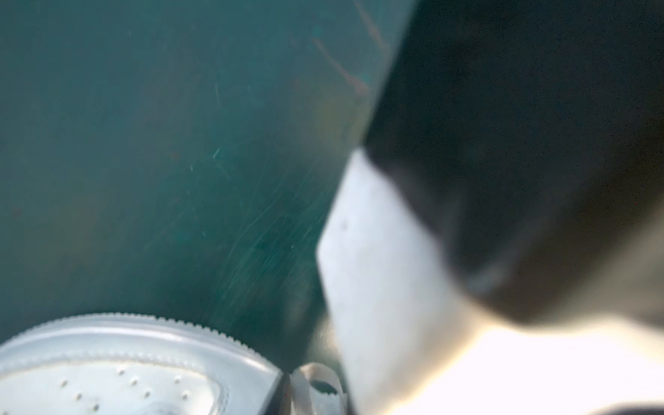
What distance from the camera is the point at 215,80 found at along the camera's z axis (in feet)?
0.55

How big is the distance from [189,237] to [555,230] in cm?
15.9

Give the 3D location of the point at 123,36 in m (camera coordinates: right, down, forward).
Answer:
(-0.123, -0.093, 0.151)

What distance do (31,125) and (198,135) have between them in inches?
3.12

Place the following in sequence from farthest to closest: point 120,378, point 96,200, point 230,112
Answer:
1. point 230,112
2. point 96,200
3. point 120,378

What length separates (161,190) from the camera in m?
0.14

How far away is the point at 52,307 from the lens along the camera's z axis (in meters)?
0.12

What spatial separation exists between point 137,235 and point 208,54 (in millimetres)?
115

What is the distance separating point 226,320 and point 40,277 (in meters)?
0.09

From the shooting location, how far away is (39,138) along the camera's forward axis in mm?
127

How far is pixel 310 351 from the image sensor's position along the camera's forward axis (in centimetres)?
15.9

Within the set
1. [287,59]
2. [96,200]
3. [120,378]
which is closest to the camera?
[120,378]

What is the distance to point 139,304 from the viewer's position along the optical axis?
0.425 feet

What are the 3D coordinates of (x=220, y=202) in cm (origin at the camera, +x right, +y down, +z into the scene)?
(-7.0, -0.2, 15.4)

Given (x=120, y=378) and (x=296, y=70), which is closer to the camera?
(x=120, y=378)

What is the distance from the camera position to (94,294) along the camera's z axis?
0.12 metres

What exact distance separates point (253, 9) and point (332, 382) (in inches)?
9.11

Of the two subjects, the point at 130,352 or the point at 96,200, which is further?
the point at 96,200

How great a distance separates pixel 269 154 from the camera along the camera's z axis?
6.74 inches

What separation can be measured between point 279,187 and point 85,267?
0.374 feet

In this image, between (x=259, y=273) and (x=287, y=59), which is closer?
(x=259, y=273)

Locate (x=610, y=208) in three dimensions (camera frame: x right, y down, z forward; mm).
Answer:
(38, 0, 37)

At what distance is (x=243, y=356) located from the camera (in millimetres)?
122
